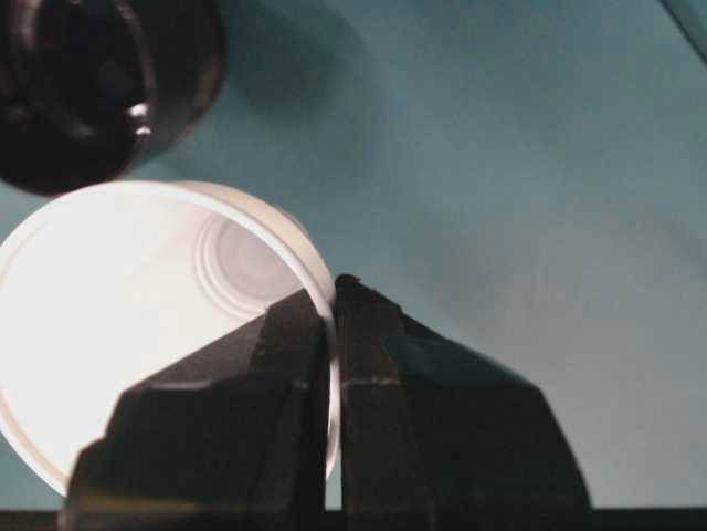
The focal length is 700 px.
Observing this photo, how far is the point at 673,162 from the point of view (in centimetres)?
22.8

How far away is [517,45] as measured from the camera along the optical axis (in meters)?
0.22

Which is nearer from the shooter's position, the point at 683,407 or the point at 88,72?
the point at 88,72

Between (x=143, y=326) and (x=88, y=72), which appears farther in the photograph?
(x=88, y=72)

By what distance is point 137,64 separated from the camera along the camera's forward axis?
0.23m

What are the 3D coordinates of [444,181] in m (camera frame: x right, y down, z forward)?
(0.027, -0.041, 0.245)

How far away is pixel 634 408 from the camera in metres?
0.27

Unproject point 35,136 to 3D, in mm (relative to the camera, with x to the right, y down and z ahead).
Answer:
(-103, -50, 212)

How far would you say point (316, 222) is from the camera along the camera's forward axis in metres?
0.26

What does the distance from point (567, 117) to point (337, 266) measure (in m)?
0.10

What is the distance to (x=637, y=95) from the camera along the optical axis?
22.1 cm

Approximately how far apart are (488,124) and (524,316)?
74 millimetres

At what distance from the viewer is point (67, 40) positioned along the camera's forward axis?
22.2cm

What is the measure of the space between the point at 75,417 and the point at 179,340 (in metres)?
0.03

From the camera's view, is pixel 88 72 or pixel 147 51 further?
pixel 88 72

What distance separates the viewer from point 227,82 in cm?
24.2

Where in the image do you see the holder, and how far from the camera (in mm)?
(95,83), 229 mm

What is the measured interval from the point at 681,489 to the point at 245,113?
0.23 meters
